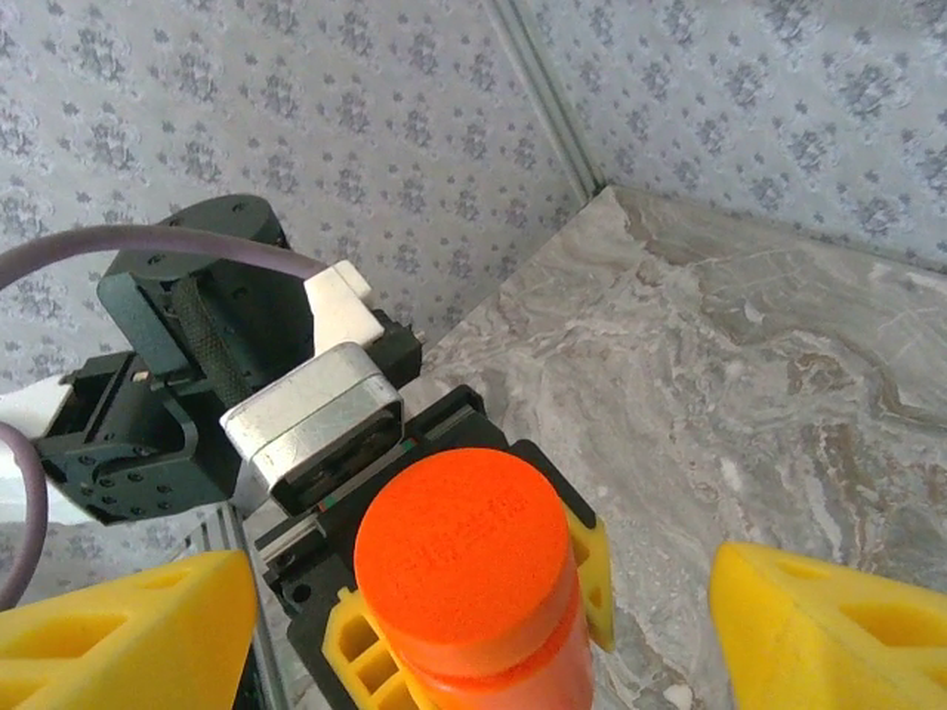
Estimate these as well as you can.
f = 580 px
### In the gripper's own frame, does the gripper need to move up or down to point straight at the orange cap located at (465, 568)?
Move the gripper down.

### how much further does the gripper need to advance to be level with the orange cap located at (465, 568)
Still 22 mm.

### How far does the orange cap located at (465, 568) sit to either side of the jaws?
Should be 3 mm left.

